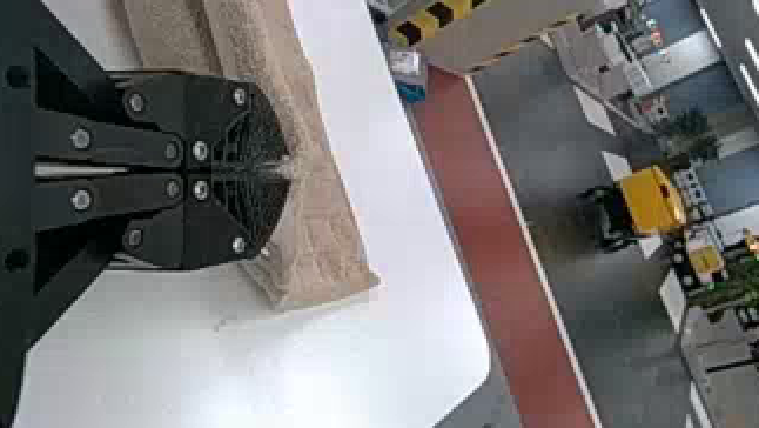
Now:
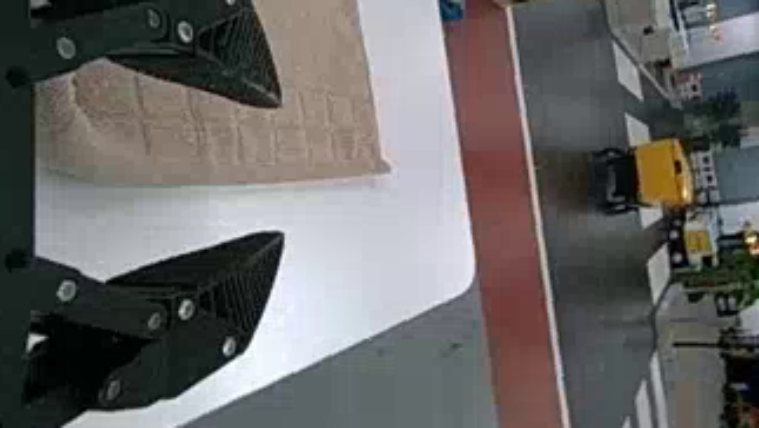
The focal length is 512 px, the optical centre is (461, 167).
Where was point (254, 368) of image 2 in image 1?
out of view
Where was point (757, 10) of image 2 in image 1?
[699, 28]
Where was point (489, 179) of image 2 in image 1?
[485, 245]
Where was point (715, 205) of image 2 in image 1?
[710, 219]
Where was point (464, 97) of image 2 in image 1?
[443, 171]
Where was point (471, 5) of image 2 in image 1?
[431, 83]
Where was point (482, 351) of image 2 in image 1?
[516, 425]
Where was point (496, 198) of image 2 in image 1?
[496, 263]
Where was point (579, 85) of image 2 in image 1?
[551, 134]
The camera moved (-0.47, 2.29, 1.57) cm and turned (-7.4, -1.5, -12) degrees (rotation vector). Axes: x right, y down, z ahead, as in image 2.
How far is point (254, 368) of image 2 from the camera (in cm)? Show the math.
Same point in image 1: out of view, so can't triangulate
Estimated depth: about 31.4 cm
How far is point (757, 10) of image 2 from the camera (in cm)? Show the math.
Same point in image 1: (699, 28)
Lens distortion: small
Without the rotation = (699, 28) rotated by (7.4, 1.5, 12) degrees = (757, 10)
Disparity in x = 757 - 757 = 0 px, too small to triangulate
Estimated depth: about 1198.9 cm
